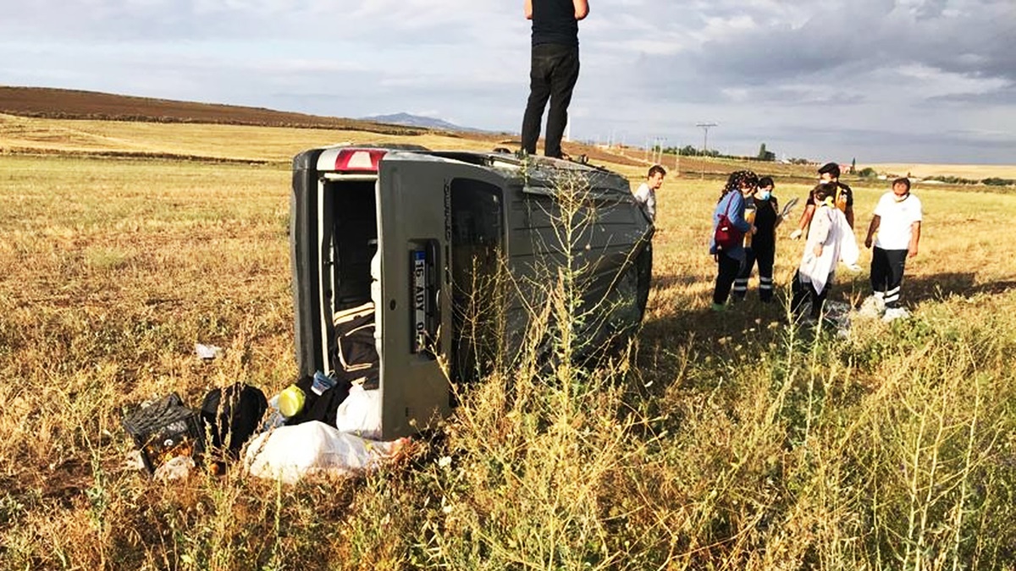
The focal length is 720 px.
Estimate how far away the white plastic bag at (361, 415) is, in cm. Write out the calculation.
Edge pixels: (358, 385), (358, 436)
True size ≈ 28.9 cm
Apparent size = 436 - 385 = 51 px
Distance = focal length * true size / apparent size = 720 * 28.9 / 51 = 408.0 cm
